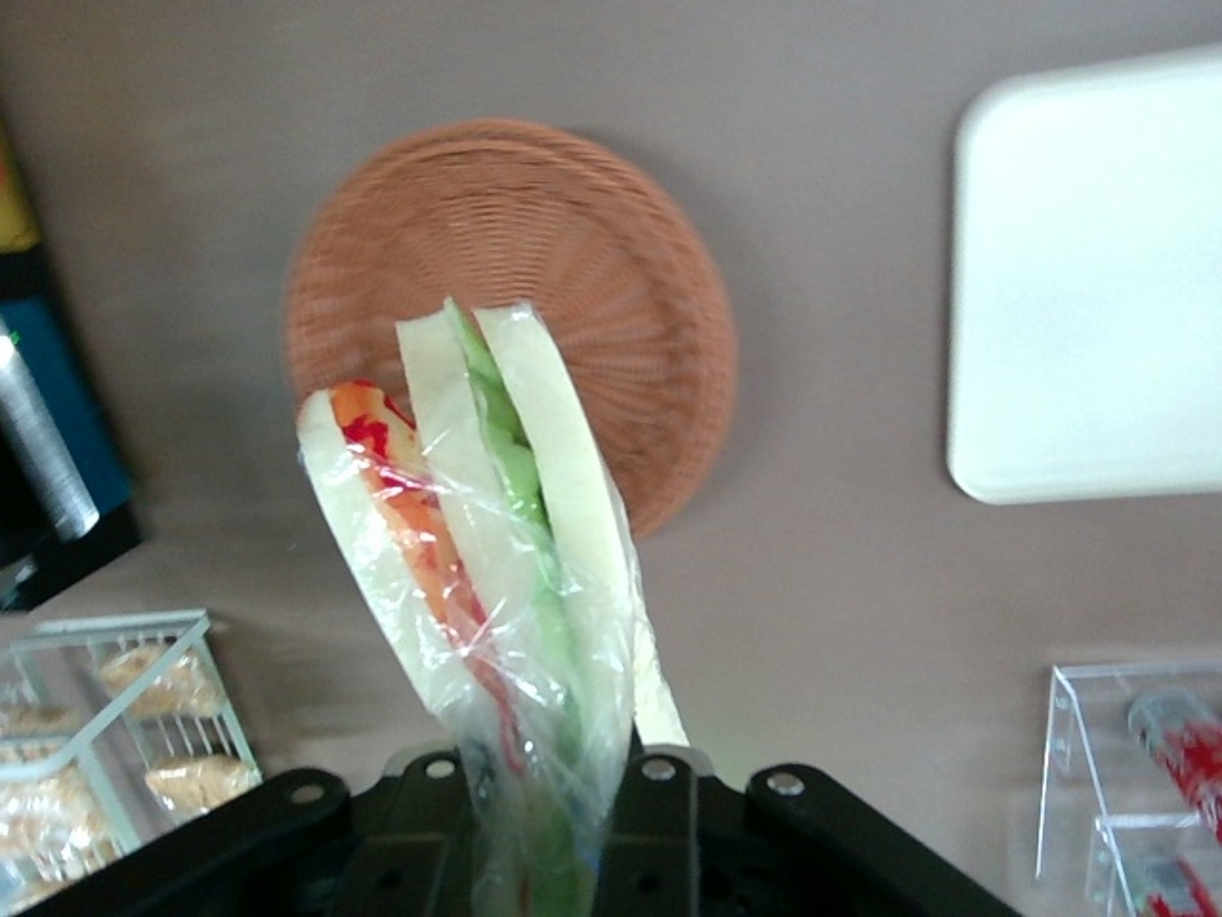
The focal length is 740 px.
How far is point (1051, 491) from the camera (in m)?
0.52
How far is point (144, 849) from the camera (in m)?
0.10
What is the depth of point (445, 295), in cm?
50.3
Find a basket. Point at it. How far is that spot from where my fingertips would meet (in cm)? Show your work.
Where the fingertips would meet: at (561, 705), depth ~ 16.3 cm
Basket: at (478, 211), depth ~ 47.8 cm
Ahead = object depth - fingertip depth = 47.8 - 16.3 = 31.5 cm
Right of the fingertips ~ -7.7 cm
Down from the fingertips ~ -21.9 cm
Total distance = sqrt(ahead**2 + right**2 + down**2) = sqrt(31.5**2 + (-7.7)**2 + (-21.9)**2) = 39.1 cm
